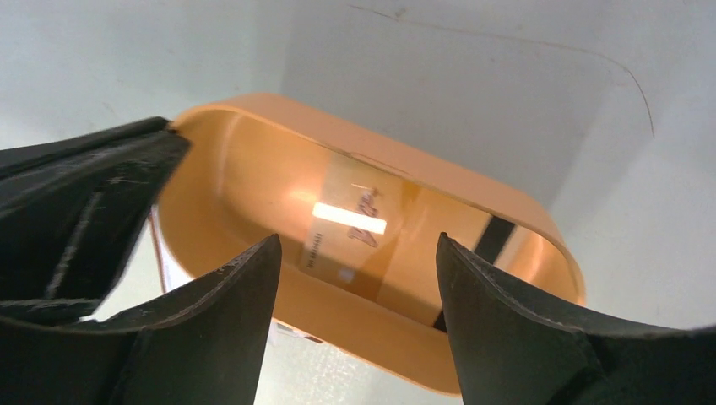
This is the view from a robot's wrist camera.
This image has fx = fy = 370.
The distance separating the surface at (x=494, y=321) and the surface at (x=559, y=191) is roughly 14 centimetres.
The distance separating the surface at (x=158, y=323) and the surface at (x=497, y=377) is roughly 7 centimetres.
The distance separating the surface at (x=244, y=221) and the surface at (x=2, y=175) is roughly 10 centimetres.
